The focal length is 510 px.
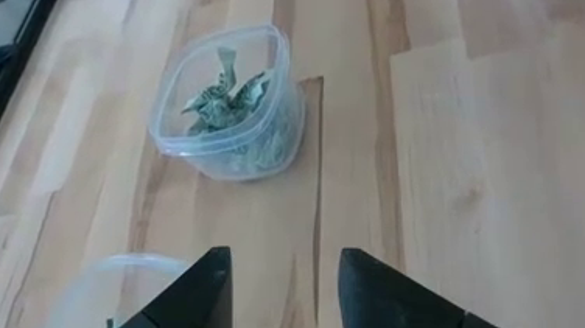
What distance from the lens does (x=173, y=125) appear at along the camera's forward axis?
29.8cm

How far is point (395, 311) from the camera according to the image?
0.077 meters

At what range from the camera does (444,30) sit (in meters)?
0.317

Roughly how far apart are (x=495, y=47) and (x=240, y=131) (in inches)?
5.95

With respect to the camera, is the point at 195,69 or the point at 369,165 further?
the point at 195,69

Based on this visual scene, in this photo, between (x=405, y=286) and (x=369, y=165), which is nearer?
(x=405, y=286)

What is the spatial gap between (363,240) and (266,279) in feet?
0.181

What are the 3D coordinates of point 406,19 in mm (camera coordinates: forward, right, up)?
(336, 72, 93)

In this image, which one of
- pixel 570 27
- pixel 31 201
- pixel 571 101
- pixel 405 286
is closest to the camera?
pixel 405 286

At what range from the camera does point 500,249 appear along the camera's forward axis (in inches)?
9.08

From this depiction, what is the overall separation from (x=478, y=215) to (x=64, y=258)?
0.883 ft

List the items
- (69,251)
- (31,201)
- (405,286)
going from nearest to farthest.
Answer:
(405,286) < (69,251) < (31,201)

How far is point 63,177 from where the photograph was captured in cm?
39.4

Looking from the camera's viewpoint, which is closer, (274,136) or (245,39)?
(274,136)

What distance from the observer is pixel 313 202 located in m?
0.284

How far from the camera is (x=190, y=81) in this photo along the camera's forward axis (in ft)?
1.295

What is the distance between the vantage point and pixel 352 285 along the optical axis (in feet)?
0.311

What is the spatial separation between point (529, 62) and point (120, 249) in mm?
266

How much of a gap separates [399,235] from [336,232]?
3.2 centimetres

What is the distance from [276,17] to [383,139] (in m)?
0.158

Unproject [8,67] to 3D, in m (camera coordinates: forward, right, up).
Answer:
(0.529, -0.313, 0.107)

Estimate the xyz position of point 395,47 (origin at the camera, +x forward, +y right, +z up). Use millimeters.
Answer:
(326, 64, 73)

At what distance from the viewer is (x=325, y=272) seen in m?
0.257
